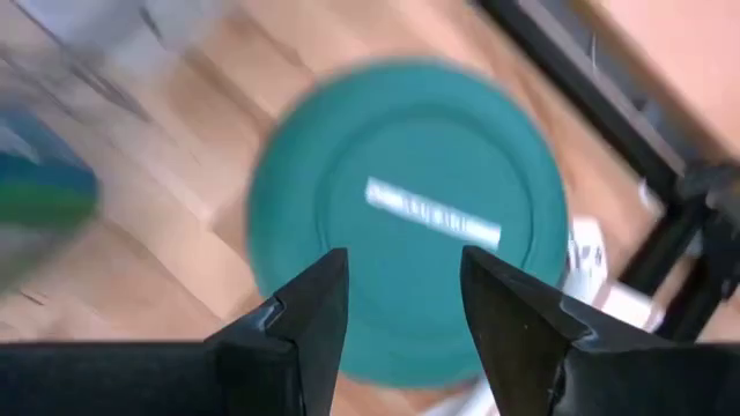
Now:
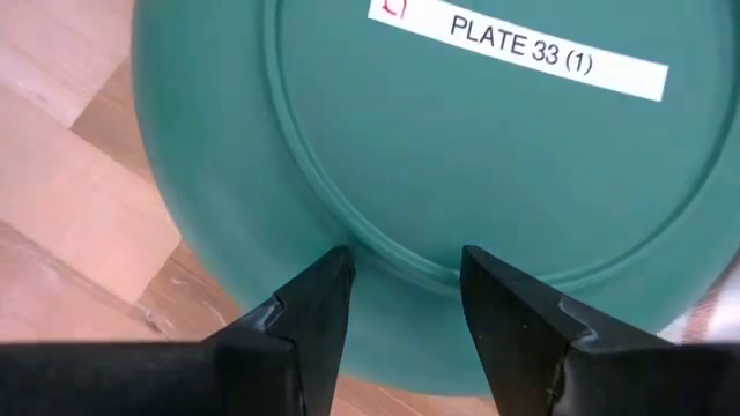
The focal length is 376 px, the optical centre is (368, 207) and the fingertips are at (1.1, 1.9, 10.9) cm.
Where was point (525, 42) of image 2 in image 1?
[435, 212]
